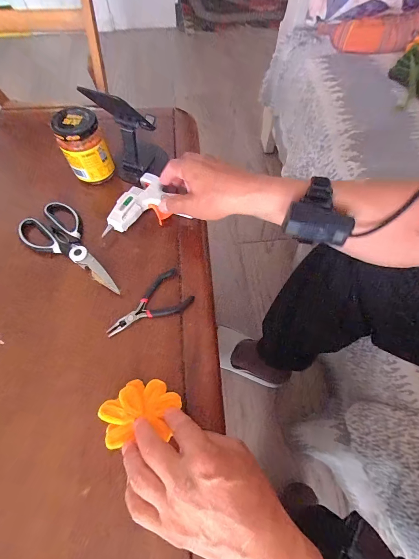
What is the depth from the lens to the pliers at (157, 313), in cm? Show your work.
Opposite edges: (107, 336), (177, 270)
Actual span across the view ≈ 13.0 cm
Span in pixels = √((177 − 107)² + (336 − 270)²) = 96 px
Focal length ≈ 290 px
Distance from the camera = focal length × actual span / span in pixels = 290 × 13.0 / 96 = 39.3 cm
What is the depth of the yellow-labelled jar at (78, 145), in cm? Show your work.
Opposite edges: (67, 107), (99, 183)
Actual span across the view ≈ 12.9 cm
Span in pixels = √((99 − 67)² + (183 − 107)²) = 82 px
Distance from the camera = focal length × actual span / span in pixels = 290 × 12.9 / 82 = 45.6 cm
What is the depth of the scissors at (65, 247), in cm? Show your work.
Opposite edges: (18, 234), (118, 287)
Actual span across the view ≈ 16.9 cm
Span in pixels = √((118 − 18)² + (287 − 234)²) = 113 px
Distance from the camera = focal length × actual span / span in pixels = 290 × 16.9 / 113 = 43.4 cm
